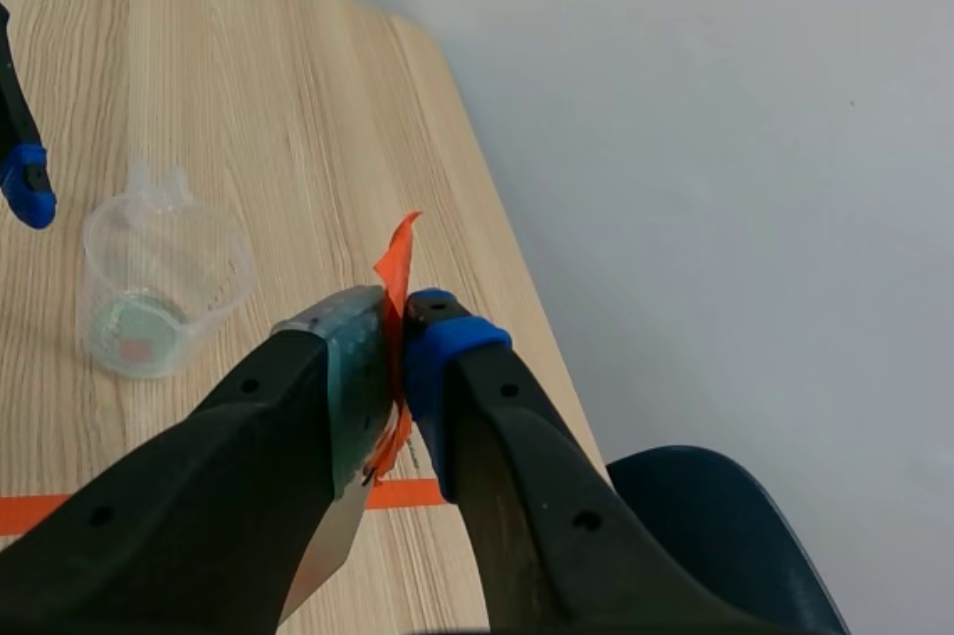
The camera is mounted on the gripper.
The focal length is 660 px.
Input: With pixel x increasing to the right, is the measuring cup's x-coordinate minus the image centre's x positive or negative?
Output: negative
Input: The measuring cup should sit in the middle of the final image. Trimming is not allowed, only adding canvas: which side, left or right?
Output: left
